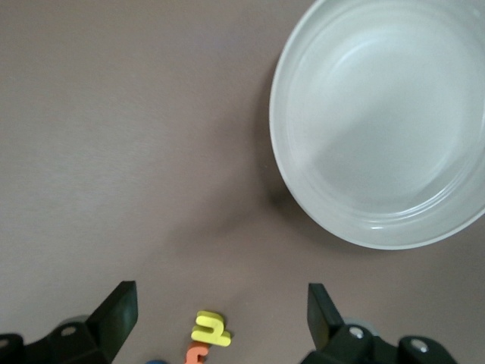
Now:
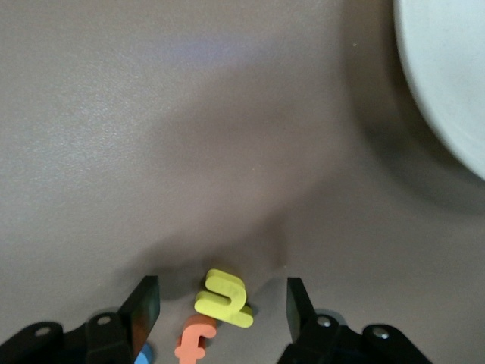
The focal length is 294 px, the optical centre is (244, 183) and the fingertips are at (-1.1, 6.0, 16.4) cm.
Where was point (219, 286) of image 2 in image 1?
[205, 321]
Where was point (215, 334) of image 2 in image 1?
[207, 352]
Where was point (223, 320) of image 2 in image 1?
[211, 343]
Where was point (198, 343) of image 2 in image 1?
[197, 359]
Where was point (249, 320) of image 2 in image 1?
[228, 341]
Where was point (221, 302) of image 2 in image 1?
[208, 332]
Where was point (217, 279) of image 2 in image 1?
[203, 317]
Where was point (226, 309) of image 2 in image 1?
[212, 335]
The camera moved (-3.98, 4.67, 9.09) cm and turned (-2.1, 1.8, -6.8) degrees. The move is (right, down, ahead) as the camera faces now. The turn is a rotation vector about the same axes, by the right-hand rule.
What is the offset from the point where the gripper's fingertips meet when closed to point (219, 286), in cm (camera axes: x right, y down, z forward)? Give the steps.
Same point in image 1: (205, 321)
Lens distortion: small
With the camera's turn undone = (205, 321) rotated by (2.1, -1.8, 6.8) degrees = (181, 303)
Disparity in x = 181 - 219 = -38 px
Pixels from centre = 181 - 244 = -63 px
Depth = (focal length * move right - pixels from centre * move ahead) / disparity = (294 * (-3.98) - (-63) * 9.09) / (-38) = (-1170.12 - (-572.67)) / (-38) = -597.45 / (-38) = 15.7 cm
Right of the camera = (x - centre x) * depth / focal length = (219 - 244) * 15.7 / 294 = -1.3 cm
Down from the camera = (y - centre y) * depth / focal length = (286 - 183) * 15.7 / 294 = 5.5 cm
Offset = (right, down, depth) - fingertips = (-1.3, 5.5, 15.7) - (-1.1, 6.0, 16.4) = (-0.2, -0.5, -0.7) cm
Between the fingers? yes
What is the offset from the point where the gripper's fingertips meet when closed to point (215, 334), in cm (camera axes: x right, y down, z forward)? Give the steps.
Same point in image 1: (207, 352)
Lens distortion: small
With the camera's turn undone = (207, 352) rotated by (2.1, -1.8, 6.8) degrees = (180, 333)
Disparity in x = 180 - 215 = -35 px
Pixels from centre = 180 - 244 = -64 px
Depth = (focal length * move right - pixels from centre * move ahead) / disparity = (294 * (-3.98) - (-64) * 9.09) / (-35) = (-1170.12 - (-581.76)) / (-35) = -588.36 / (-35) = 16.8 cm
Right of the camera = (x - centre x) * depth / focal length = (215 - 244) * 16.8 / 294 = -1.7 cm
Down from the camera = (y - centre y) * depth / focal length = (334 - 183) * 16.8 / 294 = 8.6 cm
Offset = (right, down, depth) - fingertips = (-1.7, 8.6, 16.8) - (-1.1, 6.0, 16.4) = (-0.6, 2.6, 0.4) cm
Between the fingers? no
